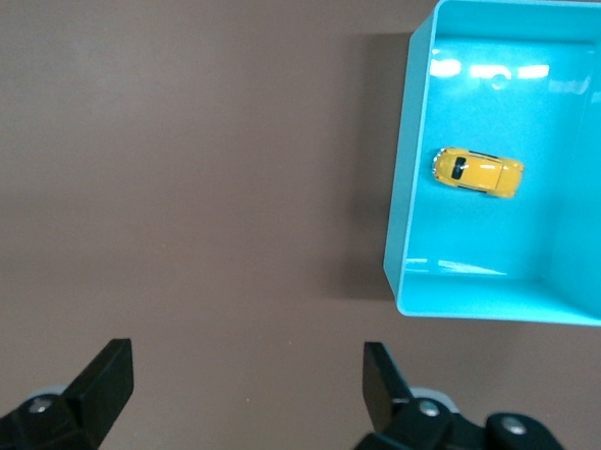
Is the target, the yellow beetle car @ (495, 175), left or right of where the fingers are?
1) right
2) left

1) right

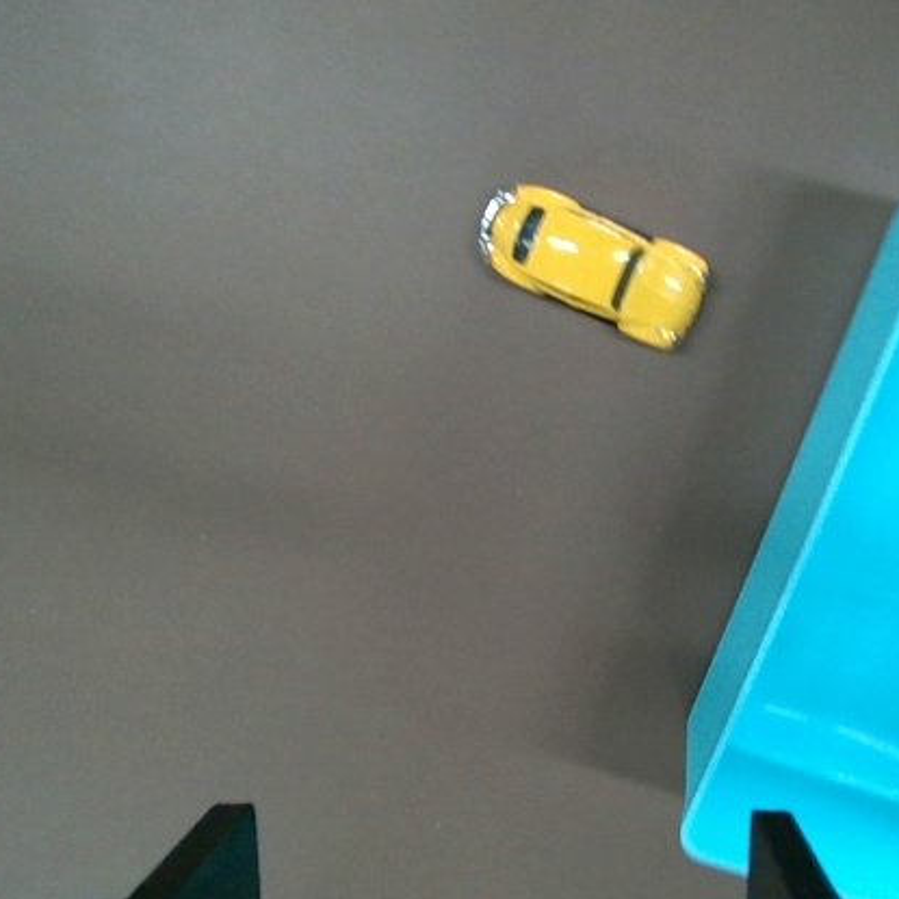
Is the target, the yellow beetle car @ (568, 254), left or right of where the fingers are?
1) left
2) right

2) right

